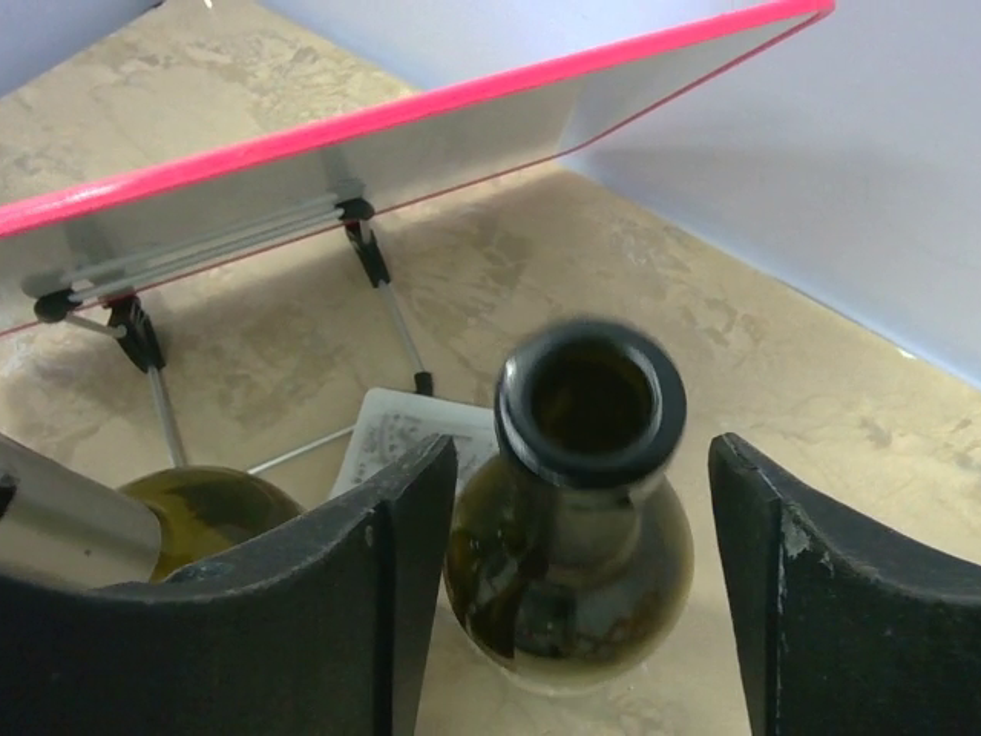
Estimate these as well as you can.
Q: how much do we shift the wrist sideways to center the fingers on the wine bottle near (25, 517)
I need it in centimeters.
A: 9.8 to the left
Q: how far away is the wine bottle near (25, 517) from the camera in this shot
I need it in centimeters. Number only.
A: 11.6
